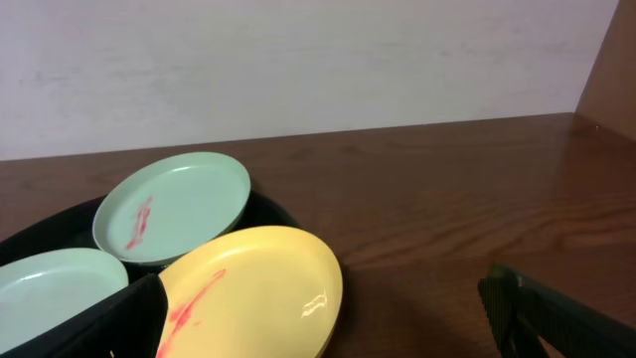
From the camera, how far is the spot at (521, 217)? No need to be exact.

38cm

Which of the spot at (128, 107) and the spot at (431, 294) is at the greater distance from the camera?

the spot at (128, 107)

How far away does the spot at (185, 259) sit from the point where this was shot? No need to be exact.

31cm

Relative to the camera, is the spot at (581, 192) farther off than the spot at (310, 282)?

yes

